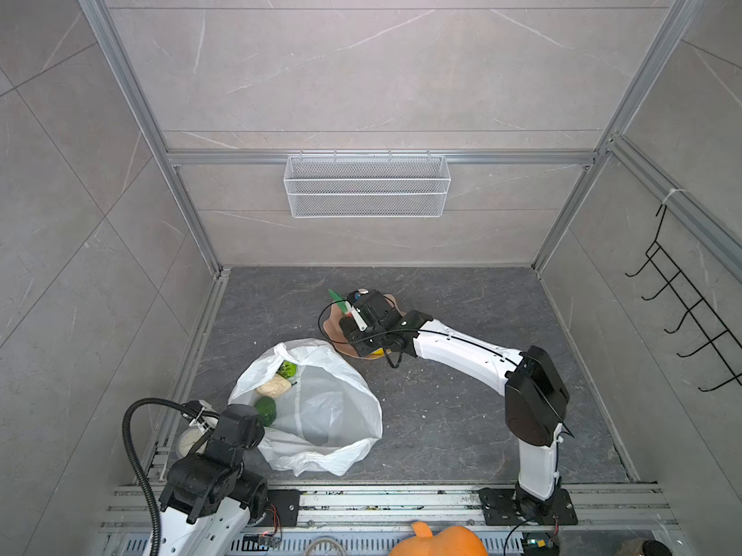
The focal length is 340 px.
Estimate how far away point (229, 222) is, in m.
1.12
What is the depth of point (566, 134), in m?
0.91
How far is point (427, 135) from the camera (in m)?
0.91
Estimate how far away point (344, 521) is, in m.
0.74
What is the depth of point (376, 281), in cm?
118.9
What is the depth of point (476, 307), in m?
1.12
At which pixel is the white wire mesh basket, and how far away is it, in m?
(375, 191), 0.898 m
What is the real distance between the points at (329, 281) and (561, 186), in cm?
78.4
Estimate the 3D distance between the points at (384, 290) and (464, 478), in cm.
60.1
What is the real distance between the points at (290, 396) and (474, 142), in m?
0.85
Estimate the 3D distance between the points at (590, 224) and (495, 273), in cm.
32.4
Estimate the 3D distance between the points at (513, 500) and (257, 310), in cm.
86.6
